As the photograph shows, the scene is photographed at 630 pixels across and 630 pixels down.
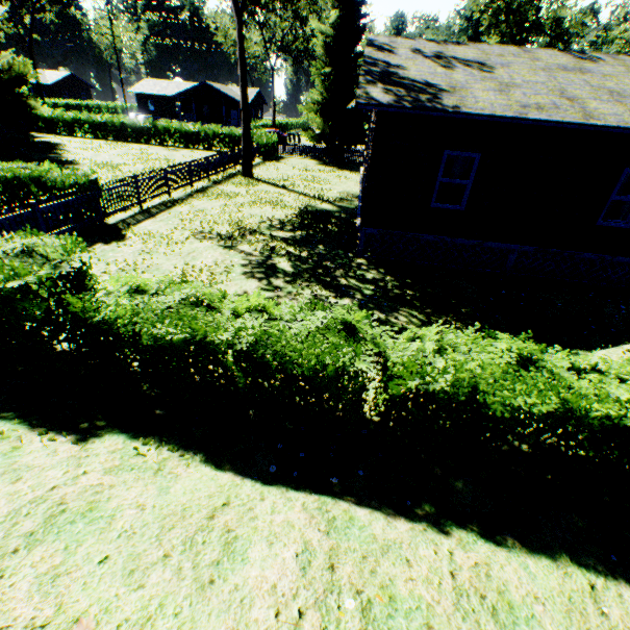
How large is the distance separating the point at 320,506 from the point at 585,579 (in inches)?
117

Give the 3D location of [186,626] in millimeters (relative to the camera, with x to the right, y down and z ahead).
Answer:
(-875, 2129, 2254)

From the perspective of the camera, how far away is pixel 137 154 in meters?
27.8

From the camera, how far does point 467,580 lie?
3170 millimetres

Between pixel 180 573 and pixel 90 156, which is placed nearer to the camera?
pixel 180 573

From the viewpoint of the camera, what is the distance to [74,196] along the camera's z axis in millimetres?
11027

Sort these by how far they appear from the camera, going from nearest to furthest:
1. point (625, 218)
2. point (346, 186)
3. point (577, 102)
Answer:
point (577, 102) < point (625, 218) < point (346, 186)

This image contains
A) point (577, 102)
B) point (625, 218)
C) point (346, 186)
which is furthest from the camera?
point (346, 186)

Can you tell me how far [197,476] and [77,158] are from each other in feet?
93.1

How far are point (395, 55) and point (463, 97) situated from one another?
3.81 m

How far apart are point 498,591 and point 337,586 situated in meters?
1.65

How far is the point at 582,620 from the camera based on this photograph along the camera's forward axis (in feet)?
10.5

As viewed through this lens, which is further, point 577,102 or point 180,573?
point 577,102

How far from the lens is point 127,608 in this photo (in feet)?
7.68

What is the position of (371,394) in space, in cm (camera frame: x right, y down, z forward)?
(101, 142, 594)

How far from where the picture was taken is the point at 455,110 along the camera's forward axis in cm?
809

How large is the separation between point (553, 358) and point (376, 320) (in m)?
4.17

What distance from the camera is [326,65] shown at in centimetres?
2931

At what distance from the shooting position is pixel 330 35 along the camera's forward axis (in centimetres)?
2764

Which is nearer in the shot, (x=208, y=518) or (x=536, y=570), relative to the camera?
(x=208, y=518)

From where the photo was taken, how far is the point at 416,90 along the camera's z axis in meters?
8.94

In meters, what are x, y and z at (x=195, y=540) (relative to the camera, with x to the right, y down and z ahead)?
(-1.05, 1.97, 2.89)

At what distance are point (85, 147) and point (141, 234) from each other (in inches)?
977
